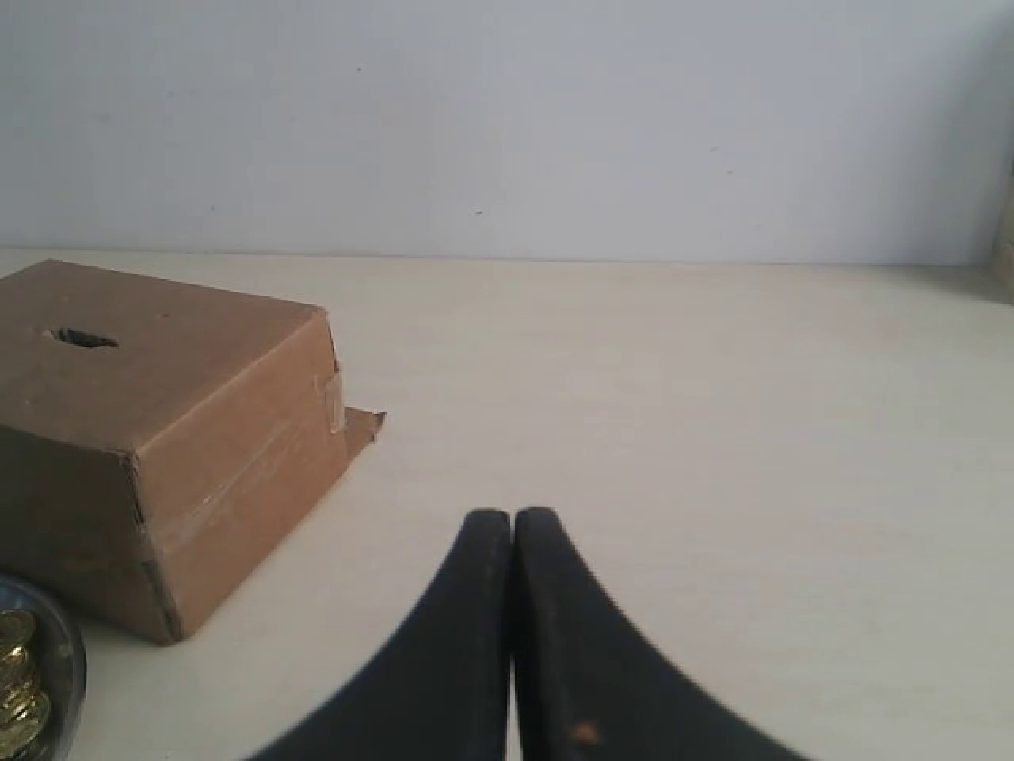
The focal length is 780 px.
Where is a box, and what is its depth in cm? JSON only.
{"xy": [160, 430], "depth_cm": 30.6}
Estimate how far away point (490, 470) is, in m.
0.44
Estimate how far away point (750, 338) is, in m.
0.57
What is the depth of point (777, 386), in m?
0.51
